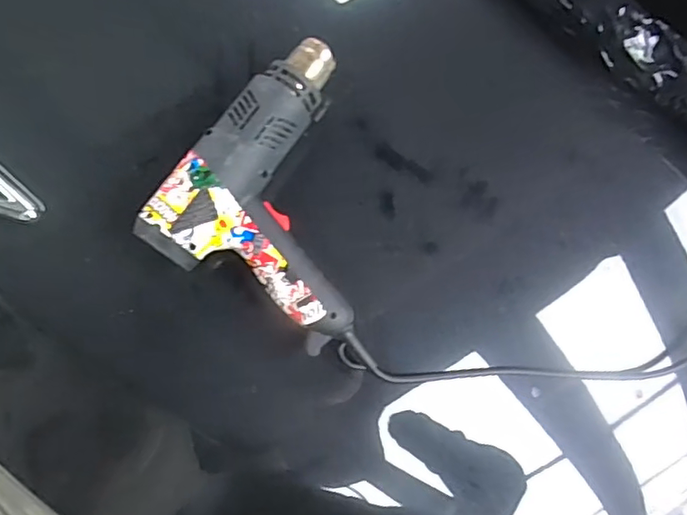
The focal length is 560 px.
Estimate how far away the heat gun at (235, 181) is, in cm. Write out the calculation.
Endpoints: (307, 38), (307, 326)
True span ≈ 24.1 cm
Apparent span = 326 - 38 = 288 px
Depth = focal length * true span / apparent span = 560 * 24.1 / 288 = 46.9 cm
